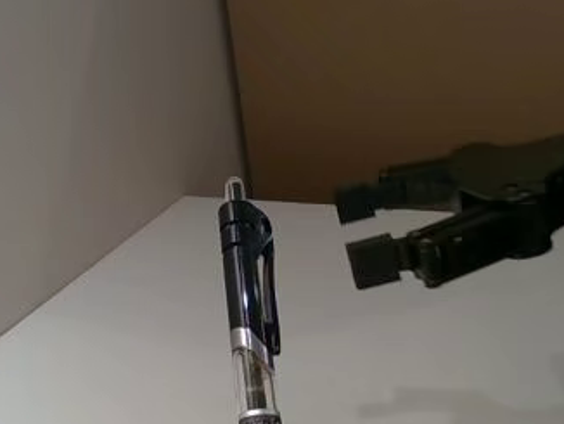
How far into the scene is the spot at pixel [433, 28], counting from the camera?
About 79.6 cm from the camera.
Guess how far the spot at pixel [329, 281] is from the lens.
That's 63.5 cm.
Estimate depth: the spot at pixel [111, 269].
Depth: 70.0 cm.
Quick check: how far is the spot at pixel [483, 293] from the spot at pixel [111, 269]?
I'd say 36.7 cm.
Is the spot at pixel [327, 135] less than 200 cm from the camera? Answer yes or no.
yes
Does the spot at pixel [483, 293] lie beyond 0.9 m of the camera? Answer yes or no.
no
